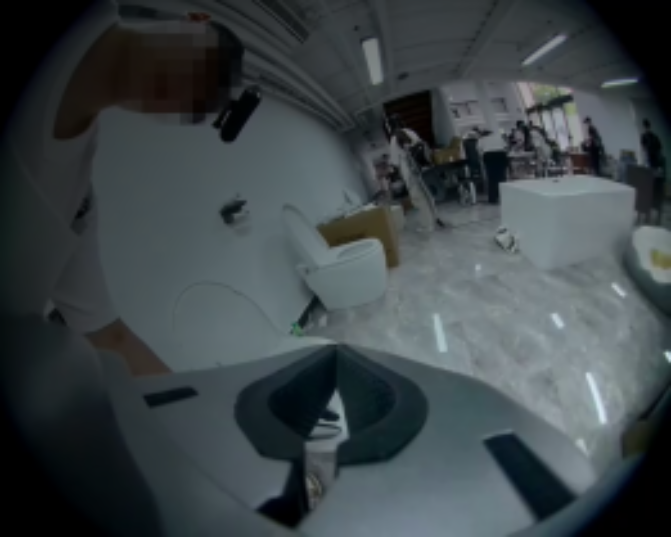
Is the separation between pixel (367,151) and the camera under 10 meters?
yes
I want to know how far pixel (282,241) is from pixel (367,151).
approximately 5.94 meters
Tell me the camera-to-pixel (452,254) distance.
approximately 1.43 meters
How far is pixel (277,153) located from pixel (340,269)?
approximately 1.41 meters
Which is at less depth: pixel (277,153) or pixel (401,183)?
pixel (277,153)
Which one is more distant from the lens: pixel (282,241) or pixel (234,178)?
pixel (282,241)
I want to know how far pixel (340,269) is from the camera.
approximately 1.15 meters
